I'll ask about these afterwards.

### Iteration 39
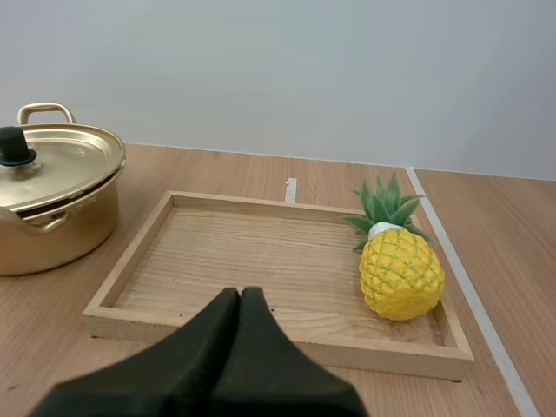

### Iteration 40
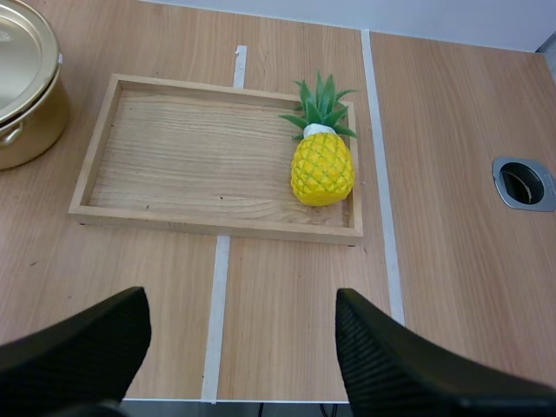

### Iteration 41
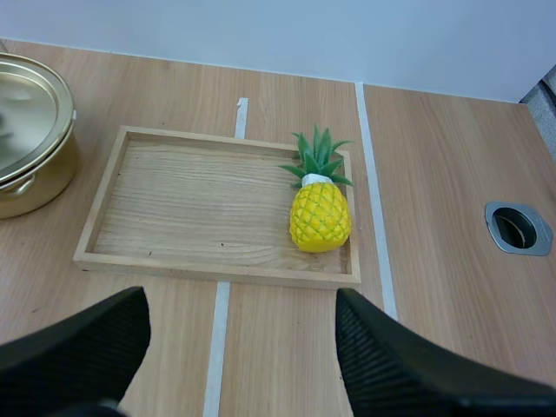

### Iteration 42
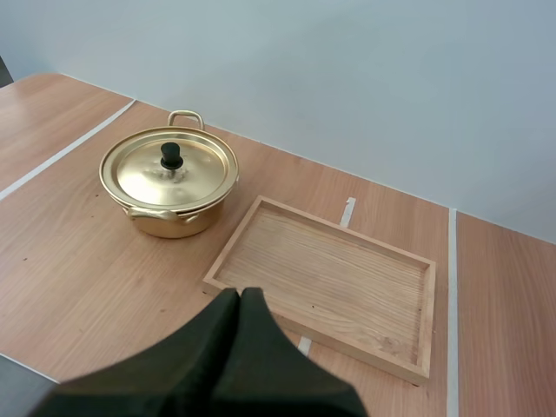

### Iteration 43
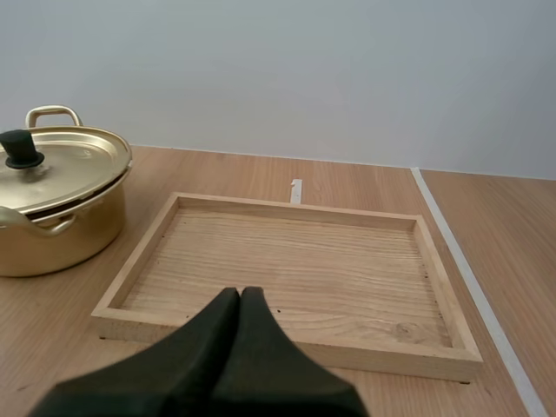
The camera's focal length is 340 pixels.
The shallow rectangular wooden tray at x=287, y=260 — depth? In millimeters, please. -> about 301 mm
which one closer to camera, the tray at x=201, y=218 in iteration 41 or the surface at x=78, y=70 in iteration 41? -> the tray at x=201, y=218 in iteration 41
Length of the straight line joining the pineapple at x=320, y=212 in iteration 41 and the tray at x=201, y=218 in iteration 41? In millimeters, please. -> about 125 mm
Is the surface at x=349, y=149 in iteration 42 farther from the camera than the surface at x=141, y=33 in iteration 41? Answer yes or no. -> yes
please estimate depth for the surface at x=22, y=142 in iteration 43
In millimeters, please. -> about 271 mm
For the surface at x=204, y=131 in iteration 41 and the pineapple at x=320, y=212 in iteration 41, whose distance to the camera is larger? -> the surface at x=204, y=131 in iteration 41
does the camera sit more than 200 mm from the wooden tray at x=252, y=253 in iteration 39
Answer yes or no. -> yes
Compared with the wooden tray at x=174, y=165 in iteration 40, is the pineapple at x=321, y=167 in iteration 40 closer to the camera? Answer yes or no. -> yes
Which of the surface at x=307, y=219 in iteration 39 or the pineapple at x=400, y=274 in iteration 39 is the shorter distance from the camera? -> the pineapple at x=400, y=274 in iteration 39
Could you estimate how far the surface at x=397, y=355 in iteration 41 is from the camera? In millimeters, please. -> about 68 mm
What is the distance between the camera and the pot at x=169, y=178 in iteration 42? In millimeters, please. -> about 412 mm
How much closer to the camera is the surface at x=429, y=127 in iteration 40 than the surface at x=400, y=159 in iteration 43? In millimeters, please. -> 66 mm
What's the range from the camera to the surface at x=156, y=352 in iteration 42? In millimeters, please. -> about 68 mm
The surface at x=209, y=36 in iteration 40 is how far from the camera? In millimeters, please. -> about 417 mm
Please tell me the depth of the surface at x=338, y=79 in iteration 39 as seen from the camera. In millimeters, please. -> about 416 mm
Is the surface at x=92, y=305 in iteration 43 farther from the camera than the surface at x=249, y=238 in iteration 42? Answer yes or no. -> no
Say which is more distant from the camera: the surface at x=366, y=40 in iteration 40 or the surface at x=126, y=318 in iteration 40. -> the surface at x=366, y=40 in iteration 40
